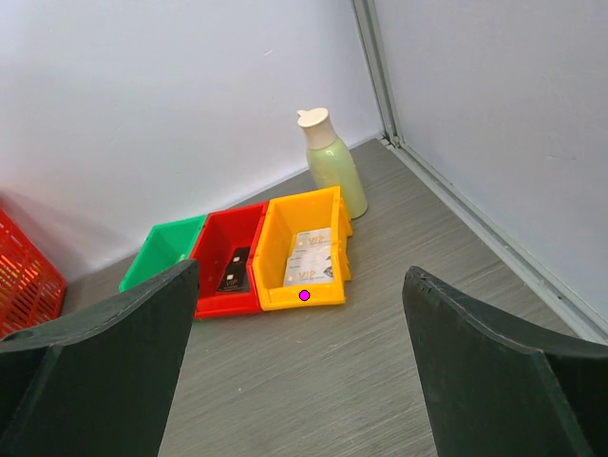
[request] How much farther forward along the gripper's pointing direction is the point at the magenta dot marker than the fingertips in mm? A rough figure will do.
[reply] 164
